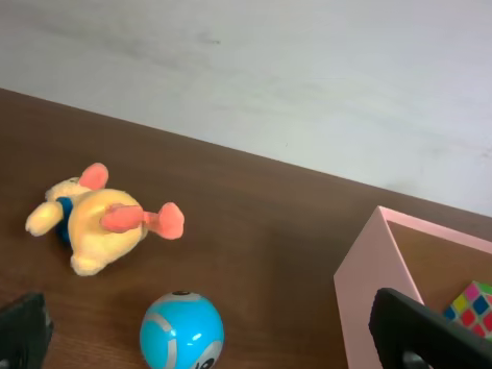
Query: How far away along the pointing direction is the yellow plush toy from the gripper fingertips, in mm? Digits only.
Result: 146
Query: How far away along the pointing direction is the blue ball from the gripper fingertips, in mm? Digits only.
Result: 83
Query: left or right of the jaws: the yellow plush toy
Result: left
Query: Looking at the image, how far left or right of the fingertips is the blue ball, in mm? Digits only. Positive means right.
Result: -20
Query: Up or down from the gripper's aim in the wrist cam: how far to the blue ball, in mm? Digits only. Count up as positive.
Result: -102
